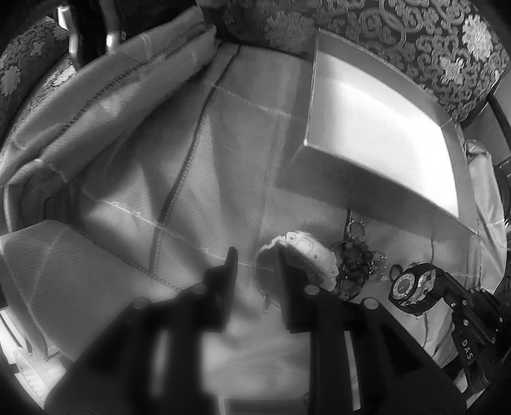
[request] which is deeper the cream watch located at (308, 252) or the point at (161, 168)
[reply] point at (161, 168)
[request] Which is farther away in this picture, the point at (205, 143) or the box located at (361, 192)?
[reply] point at (205, 143)
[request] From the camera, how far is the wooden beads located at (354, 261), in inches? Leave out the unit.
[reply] 6.1
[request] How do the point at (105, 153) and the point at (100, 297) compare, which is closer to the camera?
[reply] point at (100, 297)
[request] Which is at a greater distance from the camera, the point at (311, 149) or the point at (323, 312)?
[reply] point at (311, 149)
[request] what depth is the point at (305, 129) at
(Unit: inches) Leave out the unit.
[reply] 4.2
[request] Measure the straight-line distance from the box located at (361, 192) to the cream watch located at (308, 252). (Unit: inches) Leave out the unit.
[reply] 2.5
